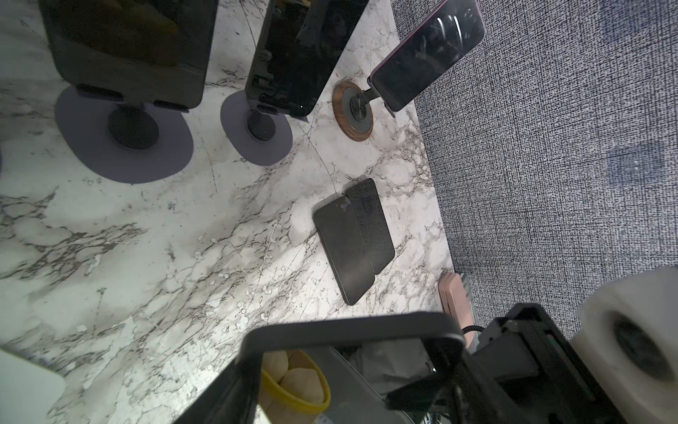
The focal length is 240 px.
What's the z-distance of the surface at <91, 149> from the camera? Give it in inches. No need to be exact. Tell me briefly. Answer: The surface at <91, 149> has a depth from the camera of 7in.
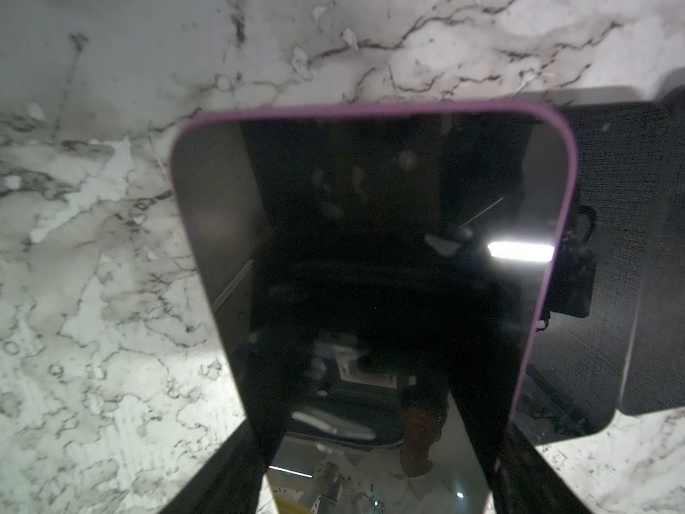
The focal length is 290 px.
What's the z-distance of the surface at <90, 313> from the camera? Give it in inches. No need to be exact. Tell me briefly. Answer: The surface at <90, 313> has a depth from the camera of 5in.
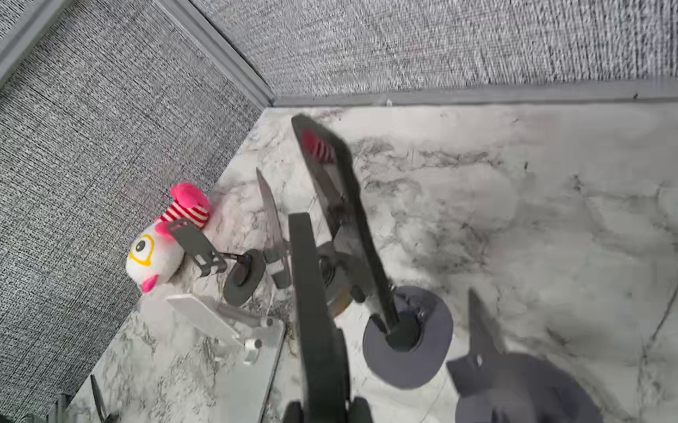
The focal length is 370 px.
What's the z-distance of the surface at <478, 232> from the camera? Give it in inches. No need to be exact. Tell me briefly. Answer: The surface at <478, 232> has a depth from the camera of 13in.
